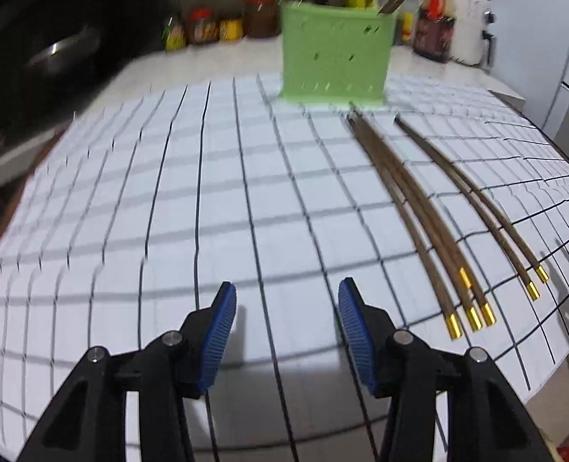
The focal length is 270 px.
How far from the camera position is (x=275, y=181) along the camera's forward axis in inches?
8.55

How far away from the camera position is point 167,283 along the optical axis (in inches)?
6.19

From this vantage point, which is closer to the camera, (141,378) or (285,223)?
(141,378)

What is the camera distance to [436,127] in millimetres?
286

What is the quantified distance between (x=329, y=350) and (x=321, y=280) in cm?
4.4

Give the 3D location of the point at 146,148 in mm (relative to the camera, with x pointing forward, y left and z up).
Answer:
(254, 153, 90)

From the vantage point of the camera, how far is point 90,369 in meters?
0.055

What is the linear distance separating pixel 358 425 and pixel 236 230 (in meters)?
0.147

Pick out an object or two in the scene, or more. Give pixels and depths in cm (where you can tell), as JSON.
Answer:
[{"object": "white fridge", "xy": [567, 20]}, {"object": "green perforated holder", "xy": [337, 54], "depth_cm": 26.0}, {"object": "wok", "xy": [59, 50]}, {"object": "checkered cloth", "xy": [158, 192], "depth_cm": 21.1}]

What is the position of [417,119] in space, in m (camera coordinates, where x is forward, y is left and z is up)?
(0.295, -0.175, 0.146)

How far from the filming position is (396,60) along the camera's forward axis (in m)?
0.501

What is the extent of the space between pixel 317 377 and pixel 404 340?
2.75 inches

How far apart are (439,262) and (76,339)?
0.259 metres

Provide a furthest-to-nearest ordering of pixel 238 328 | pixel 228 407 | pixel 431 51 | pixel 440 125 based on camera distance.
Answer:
pixel 431 51 > pixel 440 125 > pixel 238 328 > pixel 228 407

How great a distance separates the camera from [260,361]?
13.1cm

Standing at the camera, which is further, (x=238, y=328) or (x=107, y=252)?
(x=107, y=252)

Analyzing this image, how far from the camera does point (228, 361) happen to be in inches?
5.14

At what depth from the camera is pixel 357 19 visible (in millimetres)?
220
